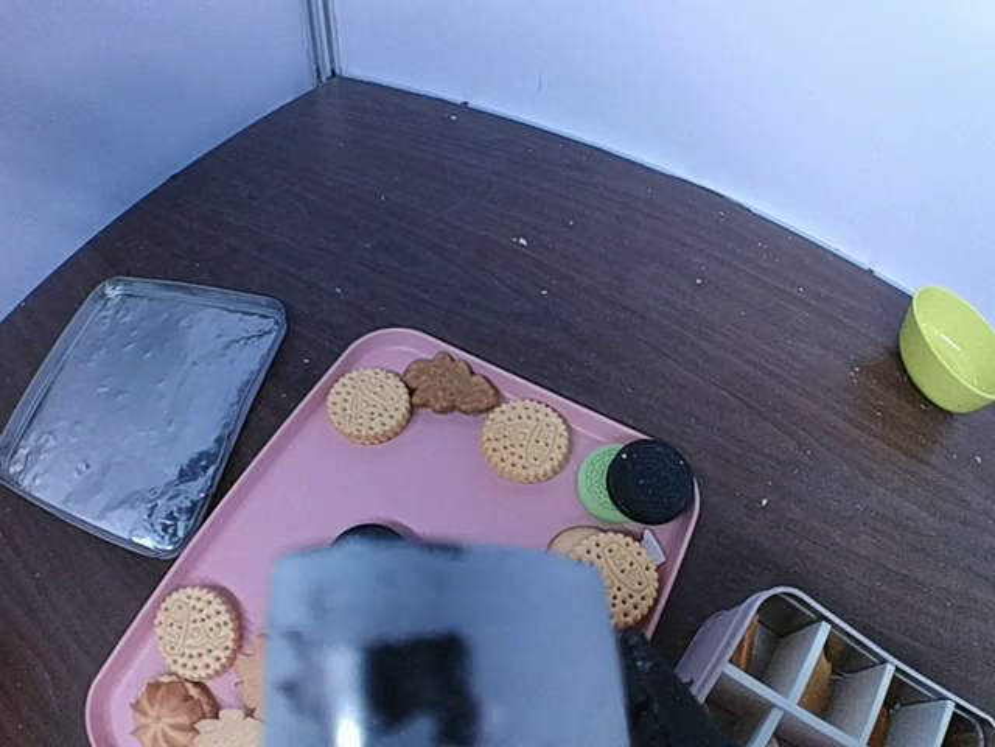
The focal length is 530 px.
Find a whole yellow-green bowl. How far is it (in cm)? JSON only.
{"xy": [949, 341], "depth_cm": 34.3}
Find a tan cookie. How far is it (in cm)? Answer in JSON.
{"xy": [526, 436], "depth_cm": 28.1}
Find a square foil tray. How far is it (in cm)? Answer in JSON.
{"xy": [118, 436], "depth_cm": 27.0}
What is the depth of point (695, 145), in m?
0.463
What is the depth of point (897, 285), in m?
0.419
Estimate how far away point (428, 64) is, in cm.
54.7
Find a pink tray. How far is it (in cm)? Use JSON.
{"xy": [313, 486], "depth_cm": 26.5}
